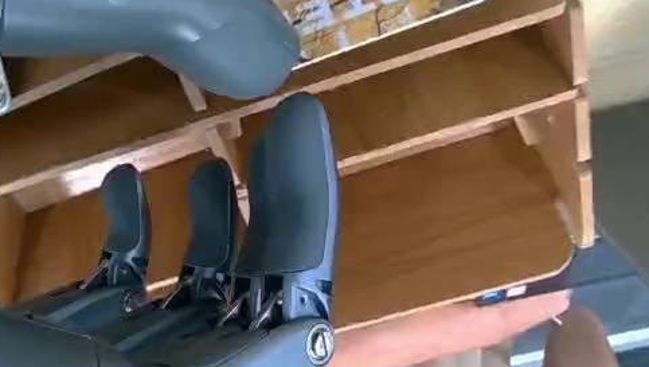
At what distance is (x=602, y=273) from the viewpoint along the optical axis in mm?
532

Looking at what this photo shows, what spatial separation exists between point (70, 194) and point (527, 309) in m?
0.467

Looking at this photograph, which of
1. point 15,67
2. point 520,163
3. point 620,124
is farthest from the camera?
point 620,124

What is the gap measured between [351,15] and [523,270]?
4.23 inches

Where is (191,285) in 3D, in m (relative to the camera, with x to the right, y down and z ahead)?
(-0.036, 0.028, 0.154)

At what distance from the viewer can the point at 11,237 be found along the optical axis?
0.225 metres

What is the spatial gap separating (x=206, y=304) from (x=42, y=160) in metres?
0.071

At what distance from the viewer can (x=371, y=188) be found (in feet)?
0.762

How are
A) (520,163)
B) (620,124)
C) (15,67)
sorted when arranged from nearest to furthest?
(15,67)
(520,163)
(620,124)

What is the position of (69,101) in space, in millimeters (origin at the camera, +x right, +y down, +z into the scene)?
(-81, -26, 182)

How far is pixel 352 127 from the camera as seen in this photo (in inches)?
7.29

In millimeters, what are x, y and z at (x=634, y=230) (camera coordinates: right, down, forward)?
(134, 21, 261)

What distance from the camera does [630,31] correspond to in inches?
13.37

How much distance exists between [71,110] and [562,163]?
0.158m

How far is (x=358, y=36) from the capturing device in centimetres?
14.8

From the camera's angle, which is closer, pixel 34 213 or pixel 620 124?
pixel 34 213

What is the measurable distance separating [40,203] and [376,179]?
14.0 cm

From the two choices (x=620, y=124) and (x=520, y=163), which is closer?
(x=520, y=163)

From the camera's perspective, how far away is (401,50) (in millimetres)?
163

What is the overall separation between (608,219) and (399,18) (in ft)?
0.580

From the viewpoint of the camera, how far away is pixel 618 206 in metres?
0.279

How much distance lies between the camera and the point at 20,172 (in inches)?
6.74
